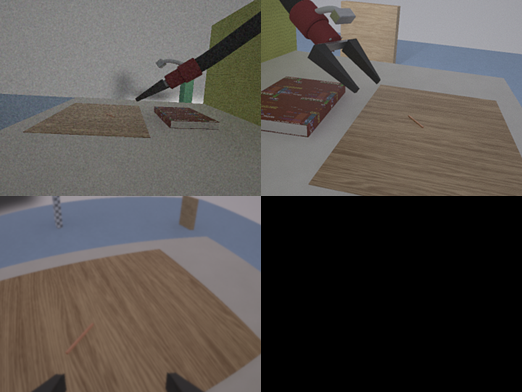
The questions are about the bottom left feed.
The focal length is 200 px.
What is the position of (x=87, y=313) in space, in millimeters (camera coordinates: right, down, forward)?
(-61, 28, 272)

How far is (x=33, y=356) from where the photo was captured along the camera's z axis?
0.678 feet

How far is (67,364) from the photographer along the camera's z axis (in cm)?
20.5

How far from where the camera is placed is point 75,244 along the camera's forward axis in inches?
78.51

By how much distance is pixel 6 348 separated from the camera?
8.31 inches

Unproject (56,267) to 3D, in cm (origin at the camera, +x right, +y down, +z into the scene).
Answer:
(-14.7, -5.4, 37.3)

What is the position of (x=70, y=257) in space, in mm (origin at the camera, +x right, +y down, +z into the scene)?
(-131, -82, 414)

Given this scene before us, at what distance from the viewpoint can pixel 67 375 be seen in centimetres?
19.3

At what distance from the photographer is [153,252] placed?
440 millimetres

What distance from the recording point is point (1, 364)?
0.626 ft

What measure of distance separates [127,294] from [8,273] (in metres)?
0.262

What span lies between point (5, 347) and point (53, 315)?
0.083 metres

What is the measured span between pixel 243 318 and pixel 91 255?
1.080 feet

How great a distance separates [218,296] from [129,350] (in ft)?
0.646

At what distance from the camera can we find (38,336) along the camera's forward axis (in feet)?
0.762

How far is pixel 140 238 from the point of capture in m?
2.177

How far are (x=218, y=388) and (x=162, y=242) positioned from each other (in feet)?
1.306
